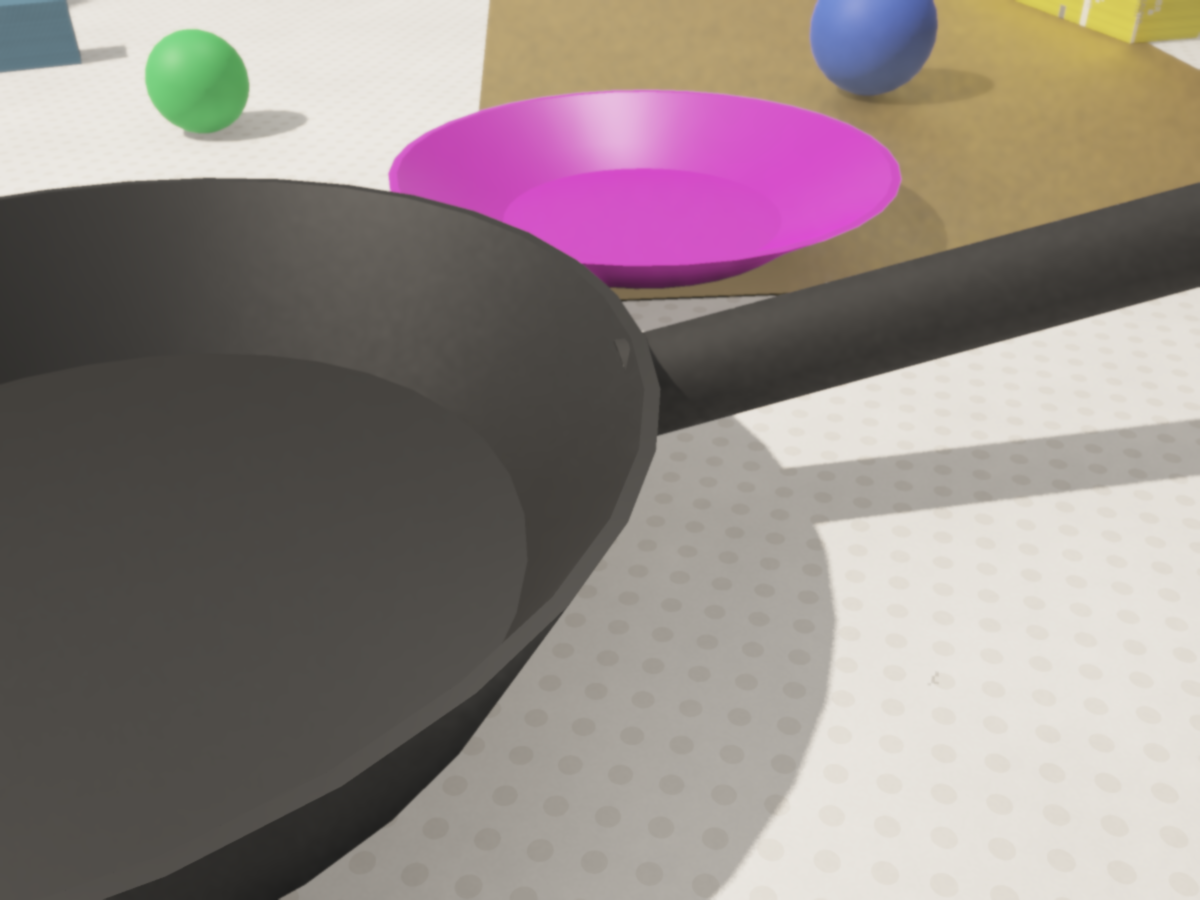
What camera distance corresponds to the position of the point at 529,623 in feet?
0.509

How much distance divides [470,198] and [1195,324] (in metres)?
0.234

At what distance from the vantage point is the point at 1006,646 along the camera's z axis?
0.214 metres

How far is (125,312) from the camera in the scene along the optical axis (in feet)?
1.003

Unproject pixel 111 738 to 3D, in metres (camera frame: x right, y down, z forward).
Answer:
(-0.085, 0.050, 0.192)

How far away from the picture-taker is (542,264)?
0.263 metres

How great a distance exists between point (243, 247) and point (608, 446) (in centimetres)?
14.7

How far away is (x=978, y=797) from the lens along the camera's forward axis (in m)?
0.184

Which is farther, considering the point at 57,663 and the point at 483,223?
the point at 483,223

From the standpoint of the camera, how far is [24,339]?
29.8cm

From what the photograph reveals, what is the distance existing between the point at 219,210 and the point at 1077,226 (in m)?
0.219

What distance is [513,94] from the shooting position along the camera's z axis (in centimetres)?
52.7

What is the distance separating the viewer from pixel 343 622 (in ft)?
0.709

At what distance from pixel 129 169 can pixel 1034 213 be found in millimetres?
351

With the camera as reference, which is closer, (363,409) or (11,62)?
(363,409)

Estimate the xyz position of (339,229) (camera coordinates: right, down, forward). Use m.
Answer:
(-0.071, -0.060, 0.301)

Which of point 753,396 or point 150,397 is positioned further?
point 150,397
